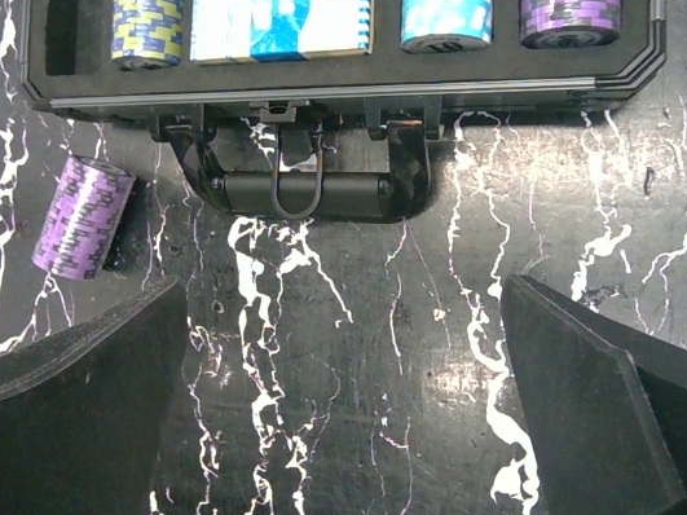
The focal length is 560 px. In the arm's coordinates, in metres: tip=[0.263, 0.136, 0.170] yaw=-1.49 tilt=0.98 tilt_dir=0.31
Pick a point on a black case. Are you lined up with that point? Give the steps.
Black case: pixel (395, 89)
Where the gripper would land if it went straight down: (443, 271)
Error right in the image ≈ -0.010 m
Error up in the image ≈ 0.083 m
Image right, in the arm's axes = (cos(yaw), sin(yaw)) = (cos(-1.49), sin(-1.49)) = (0.081, -0.997)
Image up, in the arm's axes = (-sin(yaw), cos(yaw)) = (0.997, 0.081)
Move = error right × image right + error up × image up = -0.010 × (0.081, -0.997) + 0.083 × (0.997, 0.081) = (0.082, 0.017) m
Target = tip + move = (0.263, 0.136) + (0.082, 0.017) = (0.345, 0.153) m
Length of the move = √(0.082² + 0.017²) = 0.084 m
Lined up (within 0.02 m)? 0.084 ≥ 0.02, so no
